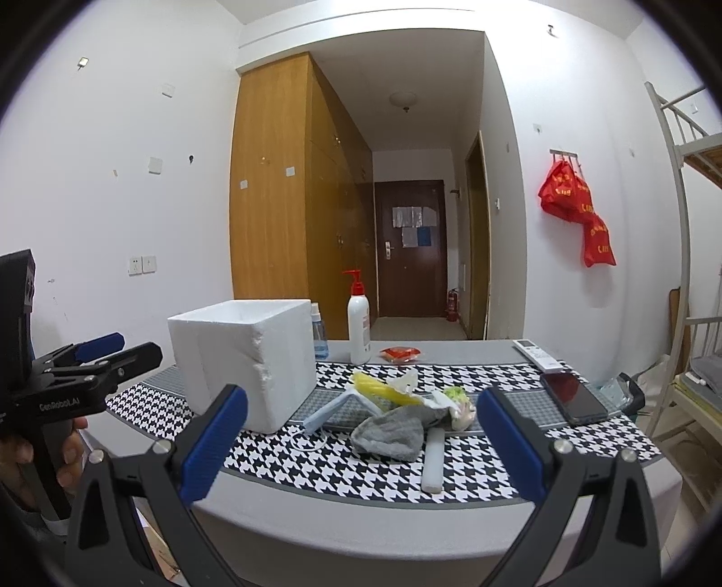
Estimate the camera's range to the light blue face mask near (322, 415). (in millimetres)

336 millimetres

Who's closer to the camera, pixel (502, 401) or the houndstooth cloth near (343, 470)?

pixel (502, 401)

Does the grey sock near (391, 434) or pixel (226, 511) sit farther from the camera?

the grey sock near (391, 434)

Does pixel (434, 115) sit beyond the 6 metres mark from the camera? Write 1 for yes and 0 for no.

0

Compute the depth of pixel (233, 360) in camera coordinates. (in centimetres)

33.0 centimetres

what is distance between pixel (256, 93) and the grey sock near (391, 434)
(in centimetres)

224.5 centimetres

